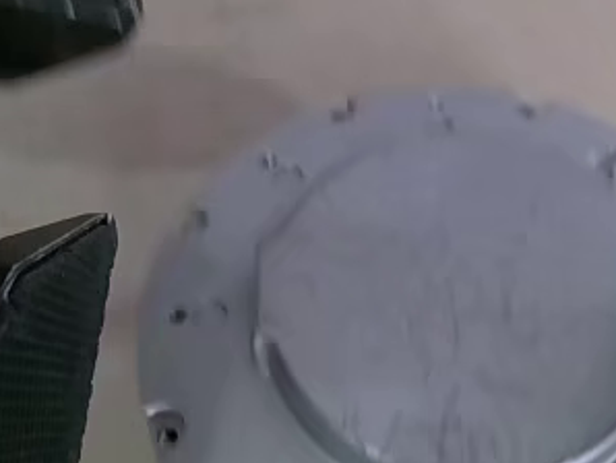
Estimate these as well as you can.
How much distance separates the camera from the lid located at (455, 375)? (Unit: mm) 107
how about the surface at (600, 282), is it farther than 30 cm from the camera no
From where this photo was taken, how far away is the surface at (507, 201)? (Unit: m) 0.121
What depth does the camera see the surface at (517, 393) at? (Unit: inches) 4.2
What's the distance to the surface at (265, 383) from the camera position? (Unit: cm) 11.3
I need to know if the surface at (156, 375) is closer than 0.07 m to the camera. no
